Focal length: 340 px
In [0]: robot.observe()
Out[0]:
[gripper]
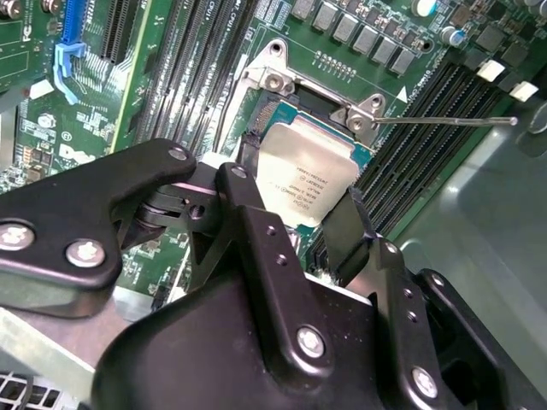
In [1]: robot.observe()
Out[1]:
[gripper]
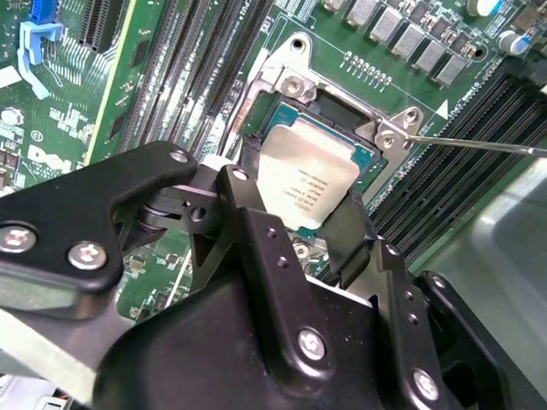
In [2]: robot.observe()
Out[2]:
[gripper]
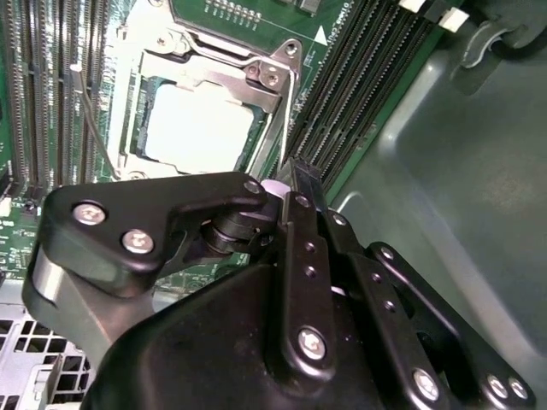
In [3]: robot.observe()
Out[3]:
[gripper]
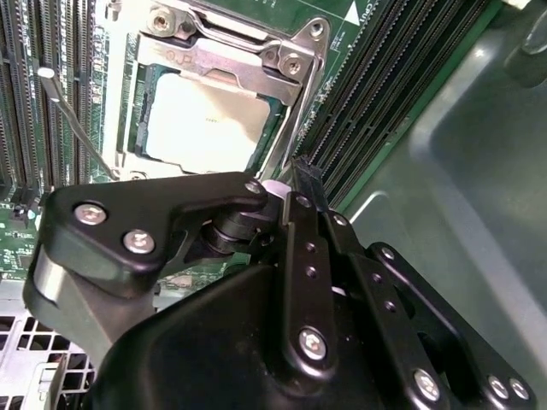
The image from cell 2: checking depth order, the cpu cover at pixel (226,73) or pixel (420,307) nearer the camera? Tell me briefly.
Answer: Pixel (420,307), it seems.
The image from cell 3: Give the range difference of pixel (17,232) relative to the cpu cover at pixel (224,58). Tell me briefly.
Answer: About 5.8 cm.
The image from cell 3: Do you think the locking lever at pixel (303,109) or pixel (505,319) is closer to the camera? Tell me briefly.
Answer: Pixel (505,319), I think.
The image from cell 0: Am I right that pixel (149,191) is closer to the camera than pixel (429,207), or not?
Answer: Yes
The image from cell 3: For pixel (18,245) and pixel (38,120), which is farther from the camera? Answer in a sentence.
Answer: Pixel (18,245) lies farther out.
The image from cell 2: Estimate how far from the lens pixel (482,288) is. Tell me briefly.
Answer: Around 11.9 cm.
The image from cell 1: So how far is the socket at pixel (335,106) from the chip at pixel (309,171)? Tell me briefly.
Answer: roughly 2.9 cm
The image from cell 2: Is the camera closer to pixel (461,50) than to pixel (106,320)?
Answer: No
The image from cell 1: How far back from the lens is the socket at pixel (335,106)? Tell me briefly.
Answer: 13.9 cm or so.
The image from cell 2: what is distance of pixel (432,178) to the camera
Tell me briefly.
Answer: 14.9 cm or so.
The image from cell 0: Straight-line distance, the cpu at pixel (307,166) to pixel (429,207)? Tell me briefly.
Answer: Just about 9.7 cm.
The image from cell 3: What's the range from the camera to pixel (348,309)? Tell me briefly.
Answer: Estimated at 9.1 cm.
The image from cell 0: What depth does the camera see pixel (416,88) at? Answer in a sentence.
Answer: The depth is 16.6 cm.
